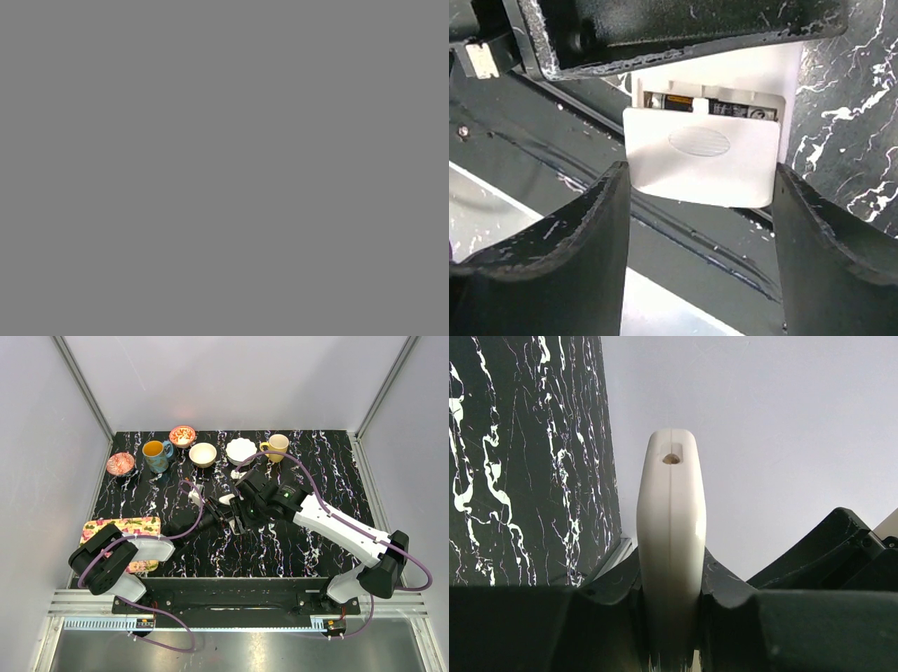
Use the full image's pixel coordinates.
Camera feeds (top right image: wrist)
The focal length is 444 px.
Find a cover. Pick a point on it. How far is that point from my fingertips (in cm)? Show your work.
Where the fingertips would meet: pixel (705, 174), depth ≈ 14.9 cm
Cover: pixel (704, 155), depth ≈ 13.7 cm
Ahead = object depth - fingertip depth = 13.7 - 14.9 = -1.2 cm
Right of the fingertips ≈ 0.0 cm
Down from the fingertips ≈ -0.7 cm
Straight-line distance = √(ahead² + right² + down²) = √((-1.2)² + 0.0² + (-0.7)²) = 1.4 cm
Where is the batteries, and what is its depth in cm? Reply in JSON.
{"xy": [717, 108], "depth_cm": 13.5}
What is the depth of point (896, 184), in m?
0.338
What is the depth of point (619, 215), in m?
0.118
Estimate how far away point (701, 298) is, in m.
0.423
